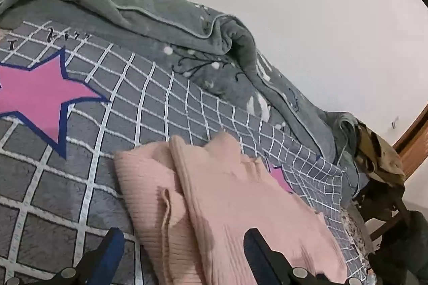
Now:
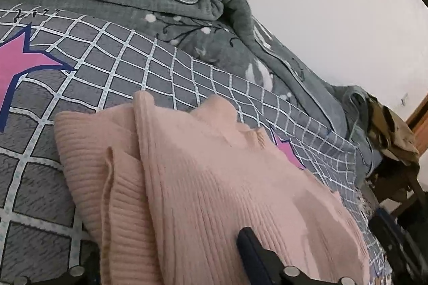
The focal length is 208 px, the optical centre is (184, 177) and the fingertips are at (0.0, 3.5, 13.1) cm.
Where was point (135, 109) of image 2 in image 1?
[173, 151]
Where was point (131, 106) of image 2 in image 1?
[166, 146]
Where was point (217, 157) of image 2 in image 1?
[229, 189]
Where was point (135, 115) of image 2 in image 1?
[174, 156]
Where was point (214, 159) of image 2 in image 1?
[227, 191]
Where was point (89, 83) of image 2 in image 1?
[124, 117]
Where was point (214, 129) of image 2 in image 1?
[223, 164]
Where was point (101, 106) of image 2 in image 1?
[137, 140]
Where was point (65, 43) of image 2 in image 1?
[99, 74]
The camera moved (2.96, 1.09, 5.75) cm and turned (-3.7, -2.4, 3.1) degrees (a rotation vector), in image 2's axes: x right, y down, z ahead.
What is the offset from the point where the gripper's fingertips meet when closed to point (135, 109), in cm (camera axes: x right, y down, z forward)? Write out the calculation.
Same point in image 1: (173, 151)
Lens distortion: small
Without the rotation = (173, 151) rotated by (3.7, 2.4, -3.1) degrees = (180, 138)
Parallax in x = 180 - 135 = 45 px
Pixels from centre = 180 - 184 = -4 px
Depth = (focal length * move right - pixels from centre * move ahead) / parallax = (208 * 2.96 - (-4) * 5.75) / 45 = (615.68 - (-23)) / 45 = 638.68 / 45 = 14.2 cm
Right of the camera ≈ -3.5 cm
Down from the camera ≈ -5.0 cm
From the fingertips = (right, down, depth) - fingertips = (-3.5, -5.0, 14.2) - (0.0, 3.5, 13.1) = (-3.5, -8.5, 1.1) cm
Between the fingers? no
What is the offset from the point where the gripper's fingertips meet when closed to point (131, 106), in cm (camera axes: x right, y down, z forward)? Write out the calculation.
Same point in image 1: (166, 146)
Lens distortion: too large to triangulate
Depth ≈ 14.5 cm
Right of the camera ≈ -3.9 cm
Down from the camera ≈ -5.3 cm
From the fingertips = (right, down, depth) - fingertips = (-3.9, -5.3, 14.5) - (0.0, 3.5, 13.1) = (-3.9, -8.8, 1.4) cm
Between the fingers? no
